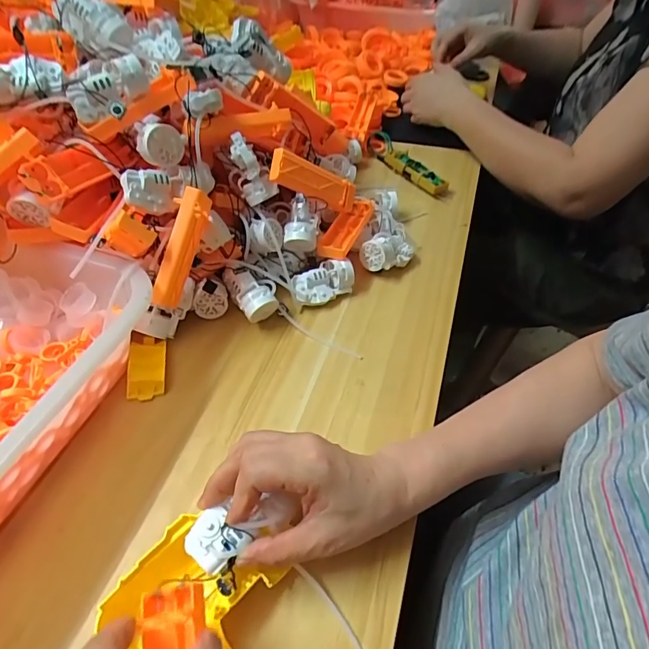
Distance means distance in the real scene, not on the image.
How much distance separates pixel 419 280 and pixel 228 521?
35.3 cm

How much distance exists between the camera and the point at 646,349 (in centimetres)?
27.1

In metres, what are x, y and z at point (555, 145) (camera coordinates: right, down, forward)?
(0.326, -0.253, 0.645)

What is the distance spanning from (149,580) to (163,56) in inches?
17.90

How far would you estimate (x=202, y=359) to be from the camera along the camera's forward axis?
0.45m

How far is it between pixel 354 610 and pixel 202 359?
25.6 cm

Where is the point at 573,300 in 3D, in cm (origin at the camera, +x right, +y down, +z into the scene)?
(42.6, -4.2, 78.0)

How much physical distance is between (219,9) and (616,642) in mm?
1270

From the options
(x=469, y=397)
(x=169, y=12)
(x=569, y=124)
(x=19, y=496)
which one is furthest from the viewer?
(x=469, y=397)

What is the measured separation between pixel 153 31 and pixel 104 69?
4.63 inches

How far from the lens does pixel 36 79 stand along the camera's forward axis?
0.40m

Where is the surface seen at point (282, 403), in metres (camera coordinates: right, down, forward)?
(-0.039, 0.072, 0.419)

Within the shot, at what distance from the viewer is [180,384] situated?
0.43 meters

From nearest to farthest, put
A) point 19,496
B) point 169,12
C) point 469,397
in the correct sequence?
point 19,496, point 169,12, point 469,397

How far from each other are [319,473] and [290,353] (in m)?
0.18

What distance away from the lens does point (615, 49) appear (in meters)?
0.67

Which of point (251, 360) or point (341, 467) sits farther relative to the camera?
point (251, 360)

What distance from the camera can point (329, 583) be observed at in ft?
1.03

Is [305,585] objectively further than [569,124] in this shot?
No

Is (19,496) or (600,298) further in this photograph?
(600,298)

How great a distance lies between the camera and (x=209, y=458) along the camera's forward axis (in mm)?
371

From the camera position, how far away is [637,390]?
0.26 meters

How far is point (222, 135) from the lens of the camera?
18.18 inches
